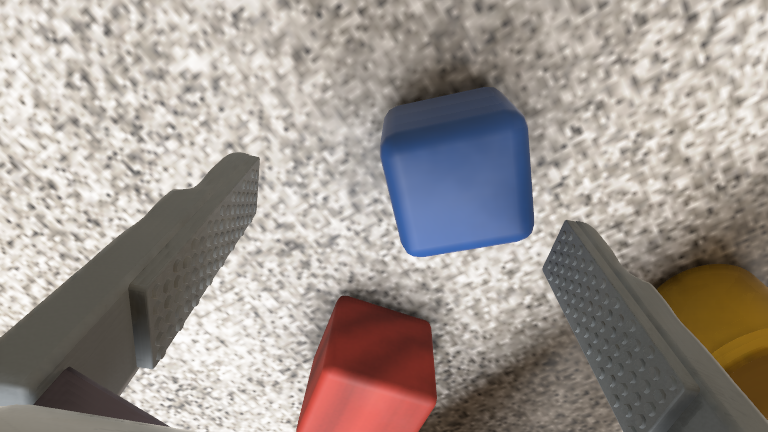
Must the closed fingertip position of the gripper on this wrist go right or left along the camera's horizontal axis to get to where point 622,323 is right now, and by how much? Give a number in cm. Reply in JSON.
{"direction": "right", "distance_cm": 5.1}

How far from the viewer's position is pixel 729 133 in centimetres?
19.6

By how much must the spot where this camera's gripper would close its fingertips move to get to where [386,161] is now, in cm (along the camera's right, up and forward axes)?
(-0.8, 2.0, 0.8)

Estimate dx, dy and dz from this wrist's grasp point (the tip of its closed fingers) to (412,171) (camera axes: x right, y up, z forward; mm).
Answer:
(2, 16, 7)

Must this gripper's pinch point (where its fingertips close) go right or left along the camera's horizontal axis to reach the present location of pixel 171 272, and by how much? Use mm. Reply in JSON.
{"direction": "left", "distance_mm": 52}

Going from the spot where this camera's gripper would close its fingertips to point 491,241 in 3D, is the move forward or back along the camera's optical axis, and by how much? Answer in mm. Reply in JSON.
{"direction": "forward", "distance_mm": 20}

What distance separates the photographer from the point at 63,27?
18.6cm

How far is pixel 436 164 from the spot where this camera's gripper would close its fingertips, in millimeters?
22

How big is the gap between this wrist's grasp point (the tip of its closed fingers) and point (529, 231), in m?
0.05

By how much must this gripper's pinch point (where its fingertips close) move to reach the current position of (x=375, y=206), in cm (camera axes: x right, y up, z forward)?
(-1.3, 0.5, 7.6)

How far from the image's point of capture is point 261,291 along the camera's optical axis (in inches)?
9.92

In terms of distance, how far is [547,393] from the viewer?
28.3 centimetres

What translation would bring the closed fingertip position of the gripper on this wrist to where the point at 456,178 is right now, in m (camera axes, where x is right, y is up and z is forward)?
(0.018, 0.014, 0.007)

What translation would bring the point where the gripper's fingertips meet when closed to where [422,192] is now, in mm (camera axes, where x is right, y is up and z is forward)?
(6, 9, 11)

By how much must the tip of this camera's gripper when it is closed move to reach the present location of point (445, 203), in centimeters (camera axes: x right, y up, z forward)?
(1.5, 0.5, 1.2)

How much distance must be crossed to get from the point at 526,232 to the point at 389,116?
0.243 feet

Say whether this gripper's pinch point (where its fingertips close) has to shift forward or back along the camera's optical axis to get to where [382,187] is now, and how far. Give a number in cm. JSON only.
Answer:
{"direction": "forward", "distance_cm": 7.1}

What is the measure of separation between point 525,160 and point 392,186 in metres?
0.05

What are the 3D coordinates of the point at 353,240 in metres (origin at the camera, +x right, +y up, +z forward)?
(-0.017, -0.014, 0.232)

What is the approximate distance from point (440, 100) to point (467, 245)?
63 millimetres
